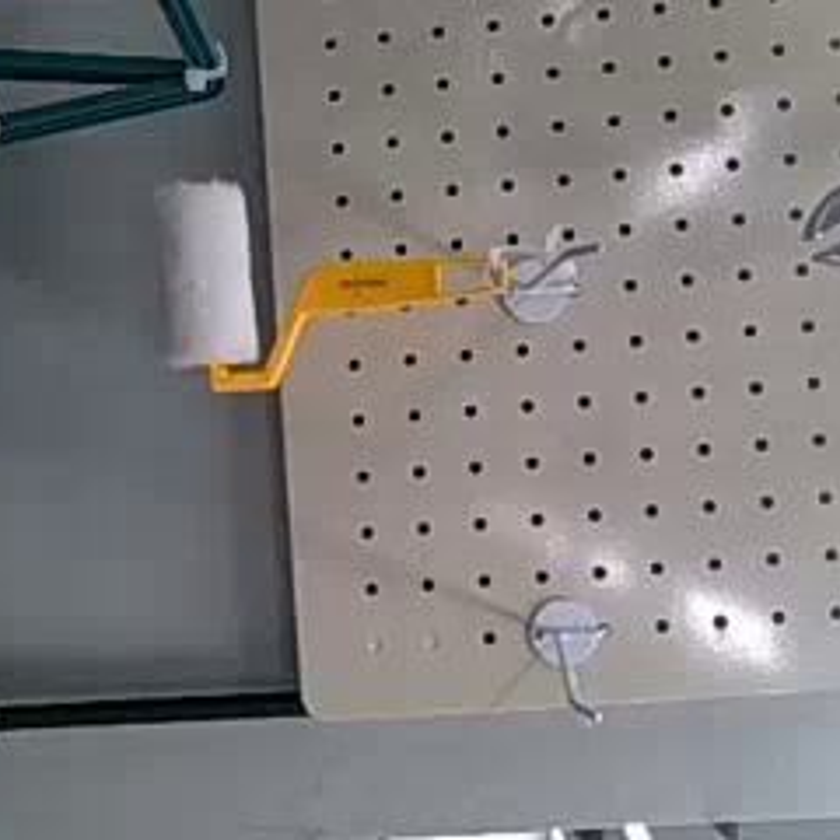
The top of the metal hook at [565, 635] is 4 centimetres above the table.
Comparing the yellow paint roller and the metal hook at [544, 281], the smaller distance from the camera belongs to the yellow paint roller.
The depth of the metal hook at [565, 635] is 38 centimetres.
